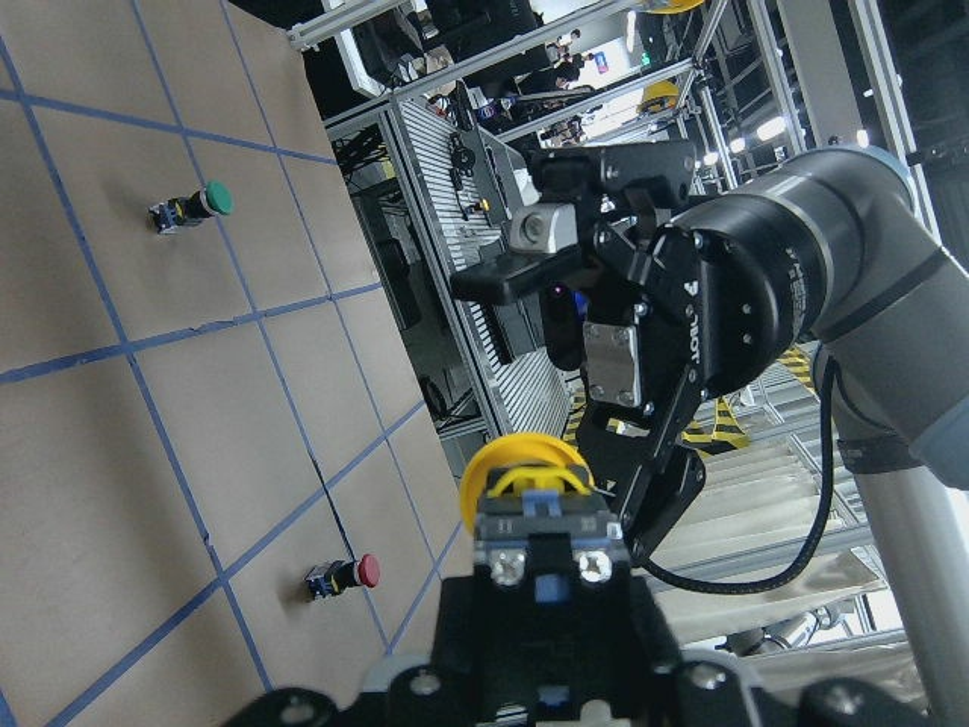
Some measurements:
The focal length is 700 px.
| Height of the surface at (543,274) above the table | 43.7 centimeters. |
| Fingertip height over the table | 41.9 centimeters. |
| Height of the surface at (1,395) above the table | 0.0 centimeters. |
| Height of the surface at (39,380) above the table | 0.0 centimeters. |
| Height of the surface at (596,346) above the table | 44.1 centimeters. |
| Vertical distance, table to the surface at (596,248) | 45.3 centimeters. |
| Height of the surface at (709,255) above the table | 49.0 centimeters. |
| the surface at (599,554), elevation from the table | 43.9 centimeters. |
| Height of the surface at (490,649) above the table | 41.5 centimeters. |
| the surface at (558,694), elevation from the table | 42.5 centimeters. |
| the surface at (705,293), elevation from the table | 48.4 centimeters. |
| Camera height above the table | 46.2 centimeters. |
